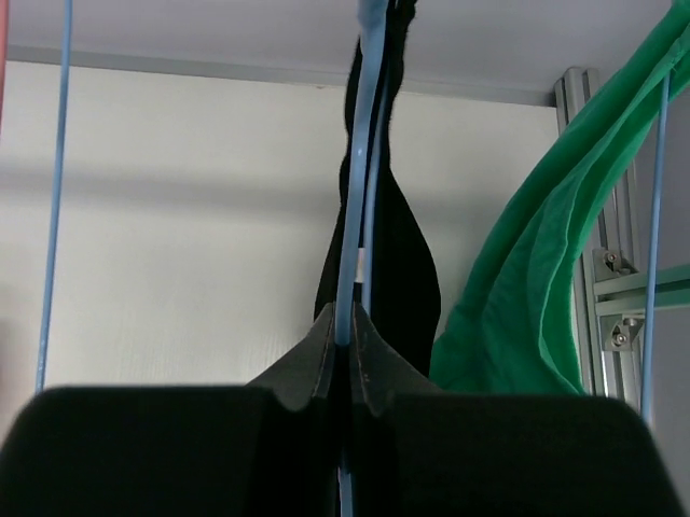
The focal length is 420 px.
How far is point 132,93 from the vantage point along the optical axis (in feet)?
1.821

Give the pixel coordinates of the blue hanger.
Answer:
(361,162)

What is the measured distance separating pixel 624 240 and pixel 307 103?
44.3 cm

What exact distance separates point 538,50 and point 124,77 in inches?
21.31

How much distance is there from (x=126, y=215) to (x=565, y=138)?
0.486 m

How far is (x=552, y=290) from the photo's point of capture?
0.942 ft

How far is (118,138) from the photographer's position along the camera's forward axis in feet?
1.774

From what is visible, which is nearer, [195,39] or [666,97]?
[666,97]

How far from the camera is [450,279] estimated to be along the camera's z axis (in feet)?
1.721

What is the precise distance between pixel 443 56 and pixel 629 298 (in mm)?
368

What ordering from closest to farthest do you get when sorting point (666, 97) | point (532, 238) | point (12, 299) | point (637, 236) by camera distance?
point (666, 97) < point (532, 238) < point (12, 299) < point (637, 236)

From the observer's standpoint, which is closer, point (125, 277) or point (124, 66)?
point (125, 277)

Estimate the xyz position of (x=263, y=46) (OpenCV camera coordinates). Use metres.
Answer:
(-0.108, -0.284, 0.546)

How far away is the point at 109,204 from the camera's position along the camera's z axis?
52.3 centimetres

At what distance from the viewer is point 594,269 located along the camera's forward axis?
496 mm

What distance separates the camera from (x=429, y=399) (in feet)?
0.108

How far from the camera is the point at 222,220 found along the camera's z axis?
52.6 cm

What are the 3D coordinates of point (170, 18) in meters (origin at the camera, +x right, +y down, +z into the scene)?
(-0.214, -0.299, 0.508)
